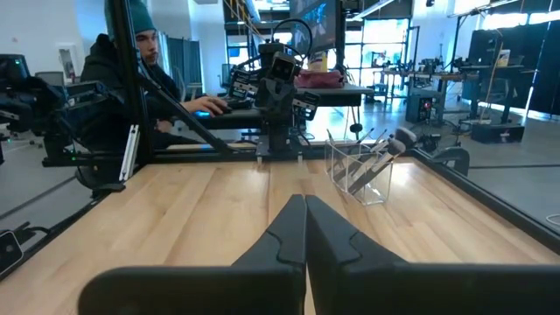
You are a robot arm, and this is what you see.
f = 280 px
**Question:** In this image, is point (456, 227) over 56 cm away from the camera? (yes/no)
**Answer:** no

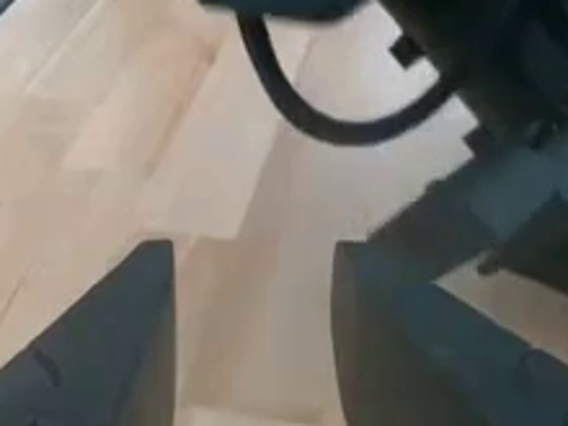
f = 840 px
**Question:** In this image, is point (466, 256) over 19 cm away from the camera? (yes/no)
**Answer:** yes

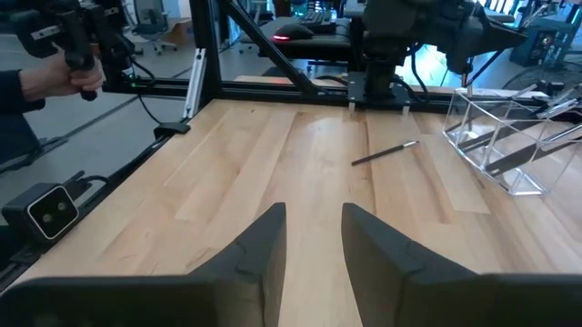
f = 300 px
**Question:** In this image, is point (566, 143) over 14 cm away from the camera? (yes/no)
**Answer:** yes

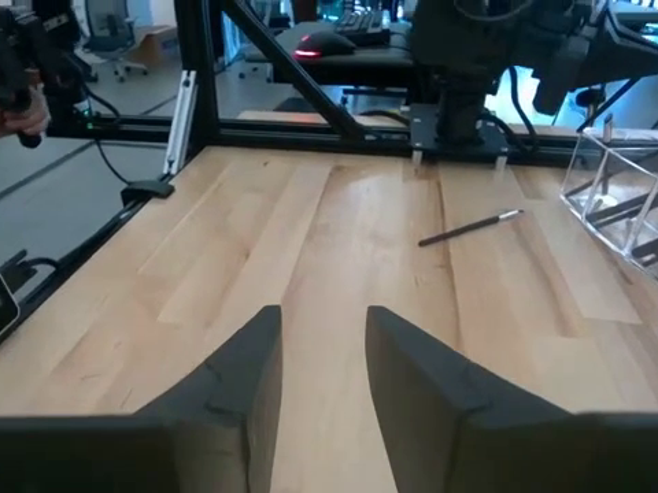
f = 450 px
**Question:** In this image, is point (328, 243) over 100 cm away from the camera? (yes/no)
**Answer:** no

